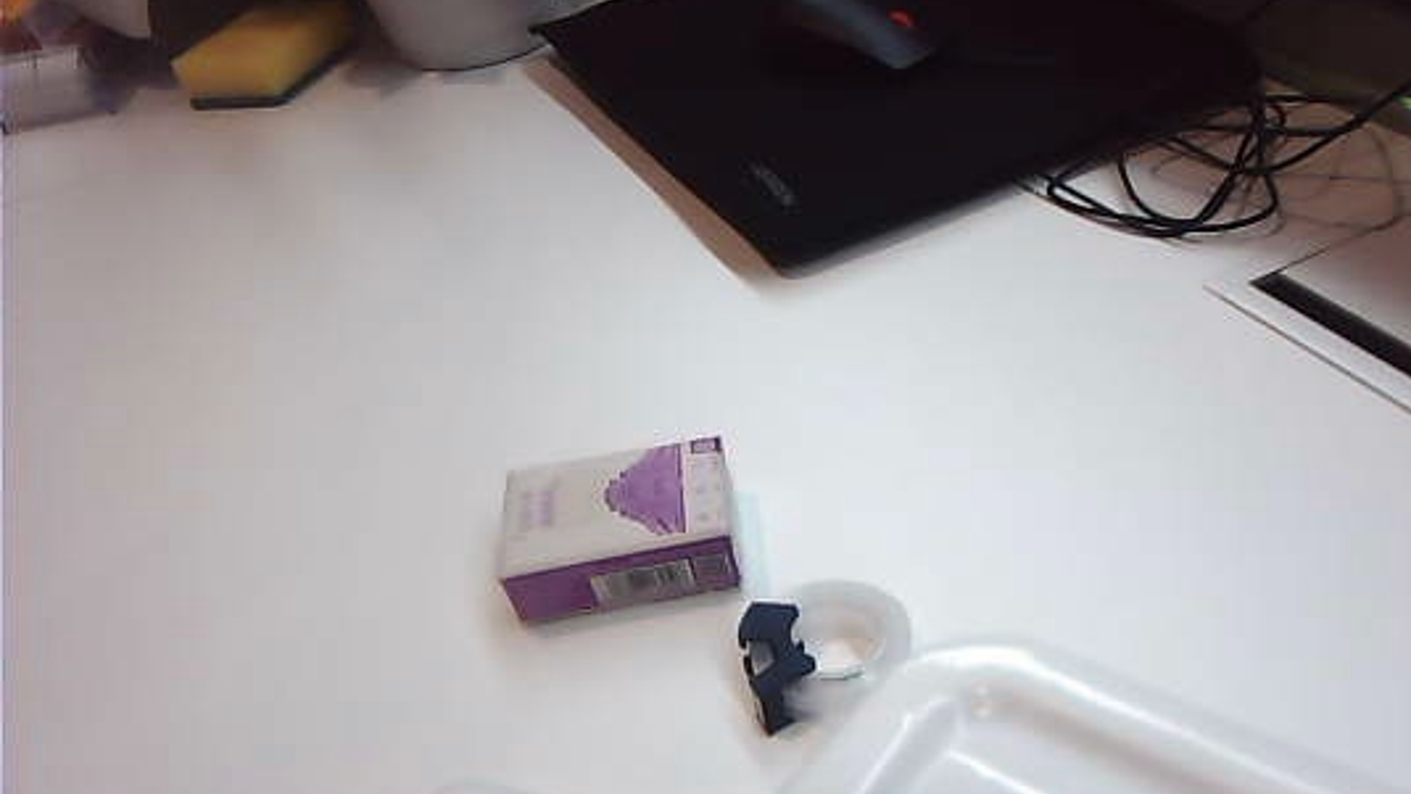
The physical length of the box at pixel [629, 528] comes to roughly 0.07 m.
Looking through the camera, the tape roll is about 0.36 m away.
distance from the box at pixel [629, 528] to the tape roll at pixel [853, 626] is roughly 0.08 m
